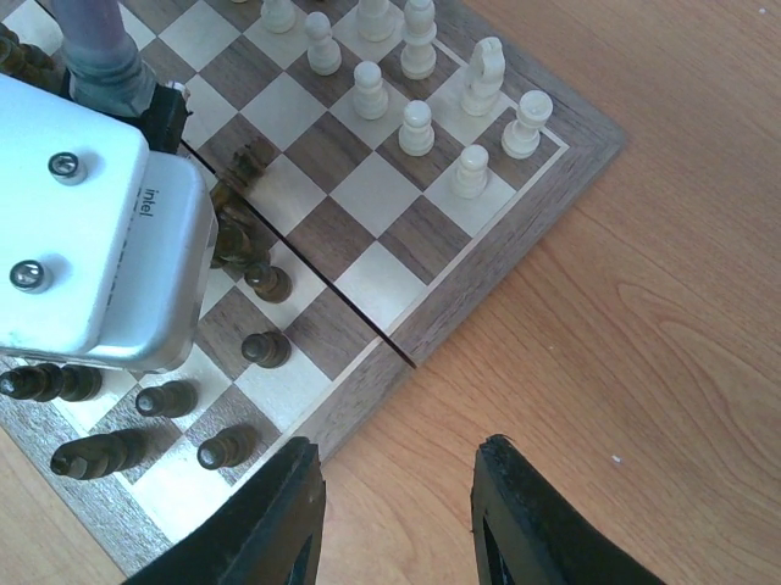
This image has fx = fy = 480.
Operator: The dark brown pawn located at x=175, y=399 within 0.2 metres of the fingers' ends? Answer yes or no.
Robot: Yes.
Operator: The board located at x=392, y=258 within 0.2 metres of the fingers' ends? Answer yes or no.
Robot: Yes.
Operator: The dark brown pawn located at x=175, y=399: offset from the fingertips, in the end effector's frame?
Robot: Left: 0.089 metres, down: 0.049 metres, forward: 0.080 metres.
